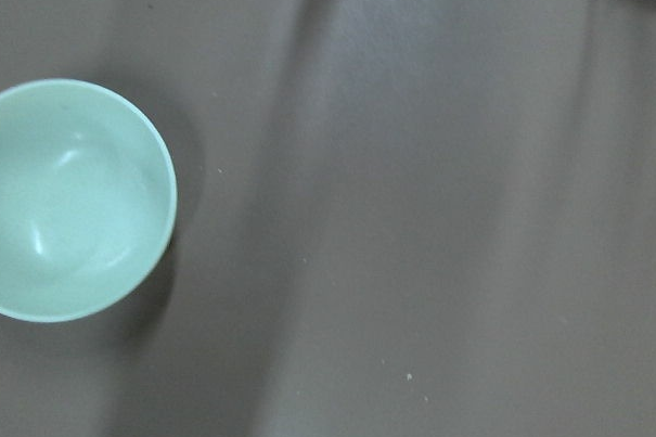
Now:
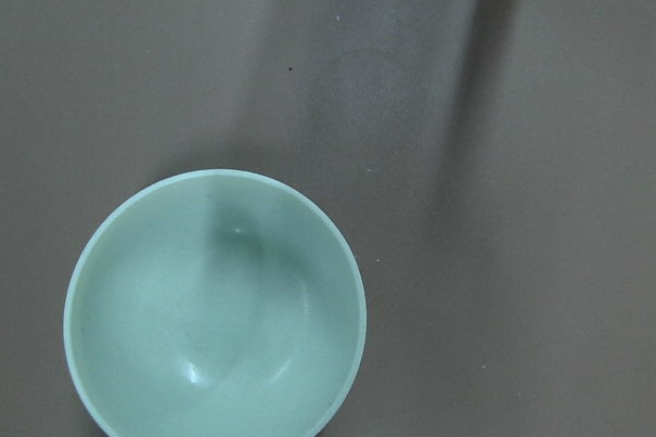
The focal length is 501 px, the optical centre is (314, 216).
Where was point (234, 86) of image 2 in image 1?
[102, 21]
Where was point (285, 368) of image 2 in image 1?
[132, 253]
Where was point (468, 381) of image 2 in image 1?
[289, 268]
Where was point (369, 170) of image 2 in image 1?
[214, 94]
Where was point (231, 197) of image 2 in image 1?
[81, 108]
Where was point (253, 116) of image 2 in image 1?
[117, 47]
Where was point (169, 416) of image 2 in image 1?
[28, 285]
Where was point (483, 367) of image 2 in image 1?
[302, 257]
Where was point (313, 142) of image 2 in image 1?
[168, 70]
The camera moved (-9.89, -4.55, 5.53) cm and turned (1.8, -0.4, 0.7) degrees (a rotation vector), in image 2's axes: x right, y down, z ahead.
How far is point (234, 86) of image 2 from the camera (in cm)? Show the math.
In image 1: (102, 21)
Lens distortion: small
Without the rotation = (102, 21) rotated by (-1.8, 0.4, -0.7) degrees = (106, 42)
Parallax in x = 106 - 234 = -128 px
Pixels from centre = 106 - 314 = -208 px
Depth = (focal length · move right - pixels from centre · move ahead) / parallax = (501 · (-9.89) - (-208) · 5.53) / (-128) = (-4954.89 - (-1150.24)) / (-128) = -3804.65 / (-128) = 29.7 cm
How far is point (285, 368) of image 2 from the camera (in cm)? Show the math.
In image 1: (132, 253)
Lens distortion: small
Without the rotation = (132, 253) rotated by (-1.8, 0.4, -0.7) degrees = (136, 271)
Parallax in x = 136 - 285 = -149 px
Pixels from centre = 136 - 314 = -178 px
Depth = (focal length · move right - pixels from centre · move ahead) / parallax = (501 · (-9.89) - (-178) · 5.53) / (-149) = (-4954.89 - (-984.34)) / (-149) = -3970.55 / (-149) = 26.6 cm
